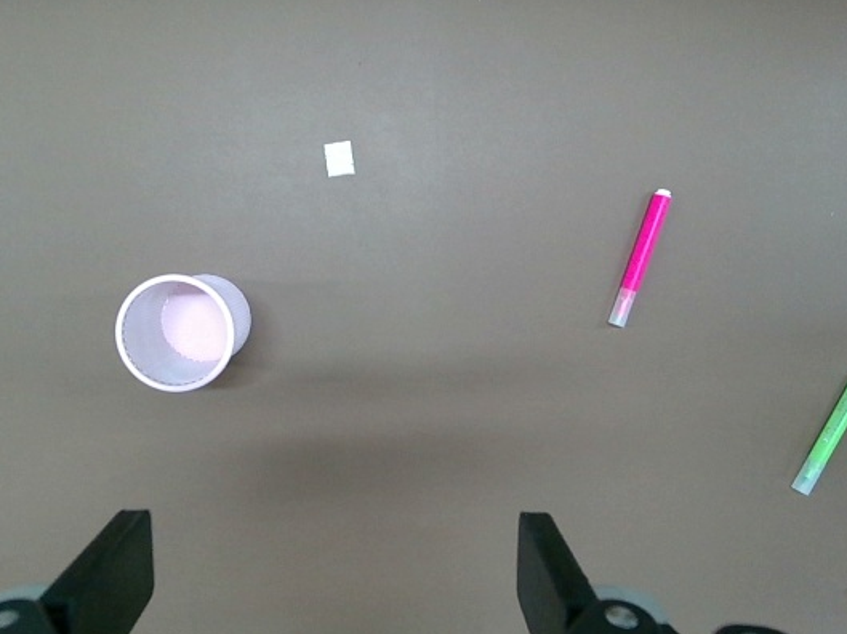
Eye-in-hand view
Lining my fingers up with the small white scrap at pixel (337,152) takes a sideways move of 1 in to the left.
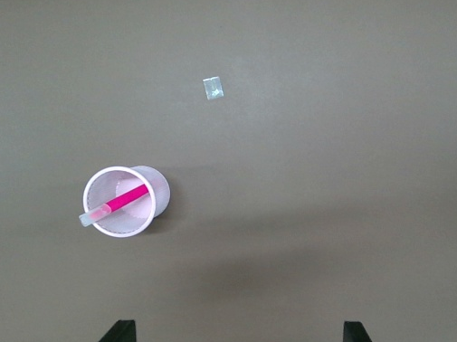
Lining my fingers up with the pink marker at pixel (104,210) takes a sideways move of 7 in to the left.
